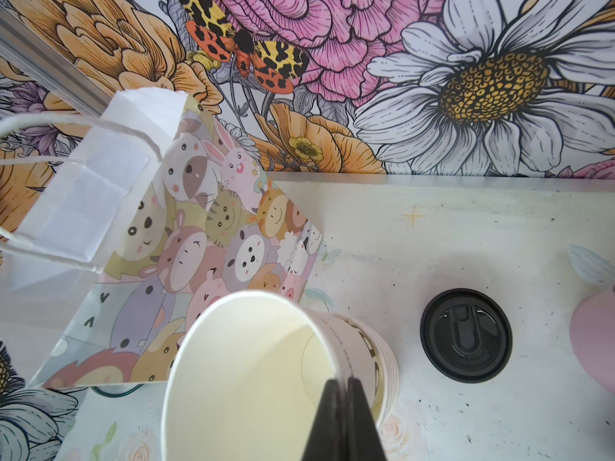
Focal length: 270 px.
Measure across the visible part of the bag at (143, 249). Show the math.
Real size ≈ 23.8 cm
Endpoints: (131, 90), (154, 380)
Size in pixels = √((154 - 131)² + (380 - 90)²) = 291 px
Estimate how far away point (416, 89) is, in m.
0.319
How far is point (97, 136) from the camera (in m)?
0.247
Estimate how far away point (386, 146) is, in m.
0.413
